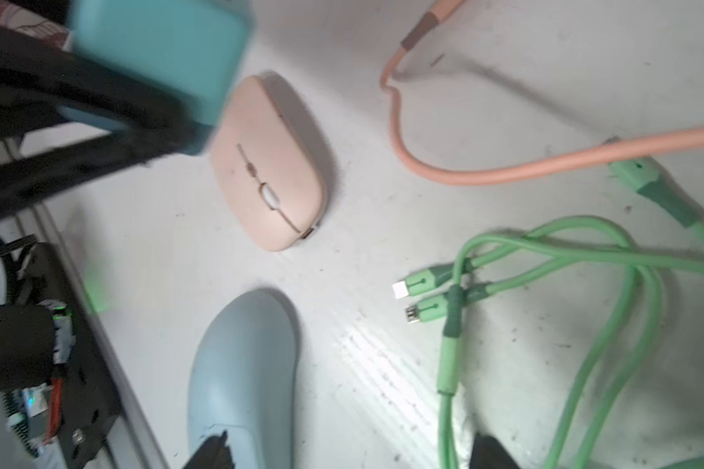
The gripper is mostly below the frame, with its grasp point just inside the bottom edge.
Tell me which way, left or right, the TCP should go for the teal charger near column 159, row 17.
left
Looking down the gripper's axis, how far ahead of the tips is the teal charger near column 159, row 17?
2.0 inches
What's the vertical misalignment between the gripper heading and the teal charger near column 159, row 17, seen in the wrist cam?
up 3.3 inches
